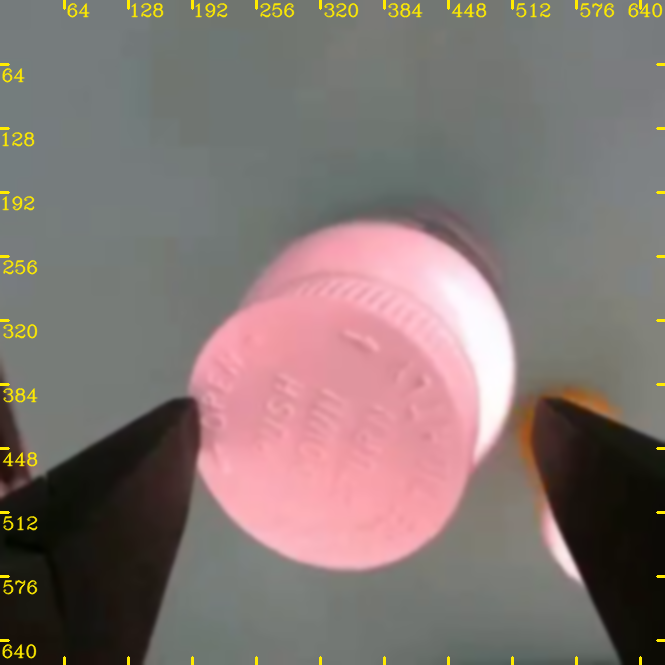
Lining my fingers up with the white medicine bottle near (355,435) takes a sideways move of 5 mm left.
